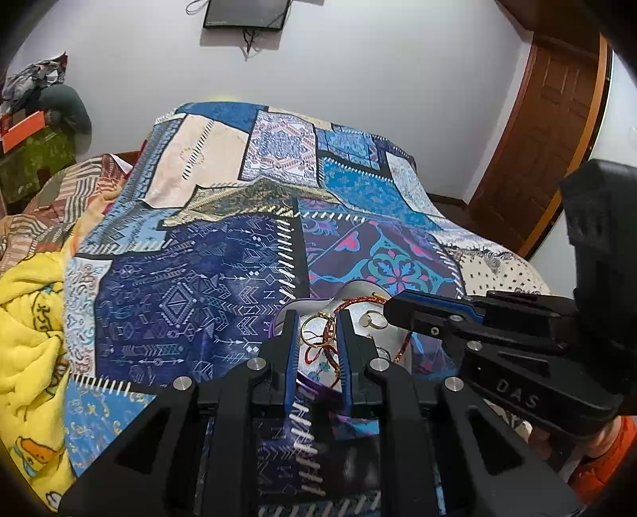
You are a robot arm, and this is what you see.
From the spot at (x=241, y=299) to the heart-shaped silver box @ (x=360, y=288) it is 9.4 centimeters.
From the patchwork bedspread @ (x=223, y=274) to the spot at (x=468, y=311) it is 18.2 centimeters.
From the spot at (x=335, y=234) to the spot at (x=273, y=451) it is 20.9 centimeters.
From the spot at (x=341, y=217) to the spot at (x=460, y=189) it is 217.8 centimeters.
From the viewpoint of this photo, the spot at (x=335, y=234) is 25.9 centimeters away.
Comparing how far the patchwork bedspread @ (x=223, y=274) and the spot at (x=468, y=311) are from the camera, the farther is the patchwork bedspread @ (x=223, y=274).
